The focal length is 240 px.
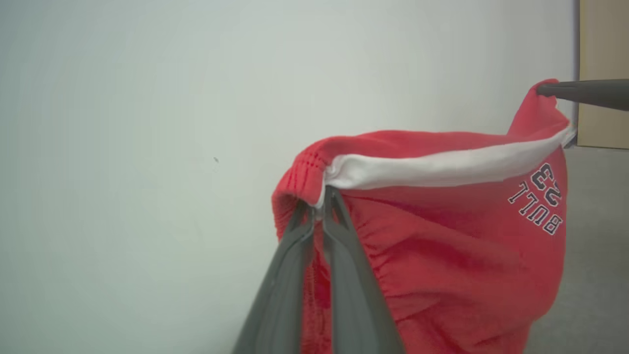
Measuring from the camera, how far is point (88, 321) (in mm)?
356

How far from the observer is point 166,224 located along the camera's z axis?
38.9 cm

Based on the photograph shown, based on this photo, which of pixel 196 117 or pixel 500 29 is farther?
pixel 500 29

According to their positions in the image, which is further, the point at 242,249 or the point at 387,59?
the point at 387,59

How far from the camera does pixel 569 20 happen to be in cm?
87.2

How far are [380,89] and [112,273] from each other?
620 millimetres

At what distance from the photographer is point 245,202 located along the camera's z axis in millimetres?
439

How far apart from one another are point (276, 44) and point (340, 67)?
137 millimetres

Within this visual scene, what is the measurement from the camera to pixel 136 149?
14.06 inches

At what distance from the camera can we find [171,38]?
0.358m

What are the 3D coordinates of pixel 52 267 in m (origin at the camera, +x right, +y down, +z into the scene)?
(-0.391, 0.116, 0.328)

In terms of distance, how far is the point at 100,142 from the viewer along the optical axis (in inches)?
13.24

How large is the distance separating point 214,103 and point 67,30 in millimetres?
214

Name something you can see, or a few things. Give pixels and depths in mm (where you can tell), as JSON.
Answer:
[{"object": "red basketball shorts", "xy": [442, 255]}, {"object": "pale wall", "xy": [147, 147], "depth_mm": 363}, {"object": "white band", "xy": [442, 170]}]

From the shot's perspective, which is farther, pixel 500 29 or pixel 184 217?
pixel 500 29

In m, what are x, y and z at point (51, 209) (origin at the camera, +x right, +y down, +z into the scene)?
(-0.381, 0.028, 0.320)

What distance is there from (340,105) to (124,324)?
1.847ft

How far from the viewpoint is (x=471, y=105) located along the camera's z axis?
678 millimetres
